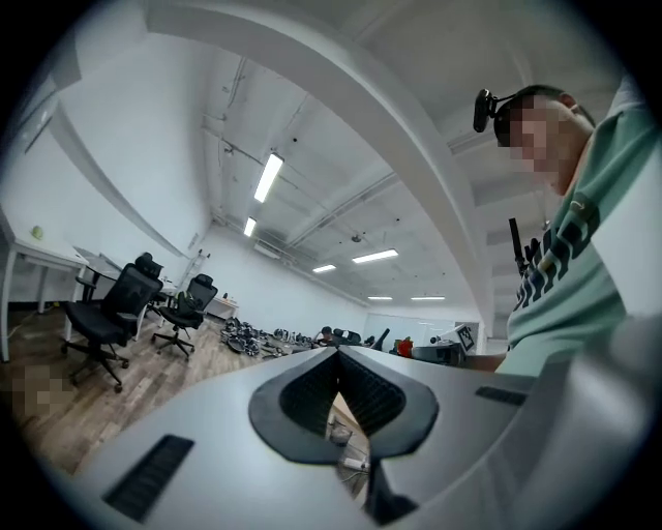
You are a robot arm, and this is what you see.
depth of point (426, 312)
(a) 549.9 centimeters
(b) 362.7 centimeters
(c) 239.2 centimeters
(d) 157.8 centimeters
(a) 549.9 centimeters
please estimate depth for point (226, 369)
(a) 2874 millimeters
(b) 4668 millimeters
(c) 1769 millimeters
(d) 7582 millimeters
(c) 1769 millimeters
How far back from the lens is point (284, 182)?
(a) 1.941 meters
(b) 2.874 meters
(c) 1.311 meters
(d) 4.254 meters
(b) 2.874 meters
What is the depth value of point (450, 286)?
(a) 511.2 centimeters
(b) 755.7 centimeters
(a) 511.2 centimeters
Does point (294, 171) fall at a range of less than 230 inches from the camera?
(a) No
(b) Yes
(b) Yes
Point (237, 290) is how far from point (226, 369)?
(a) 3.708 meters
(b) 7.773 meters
(a) 3.708 meters
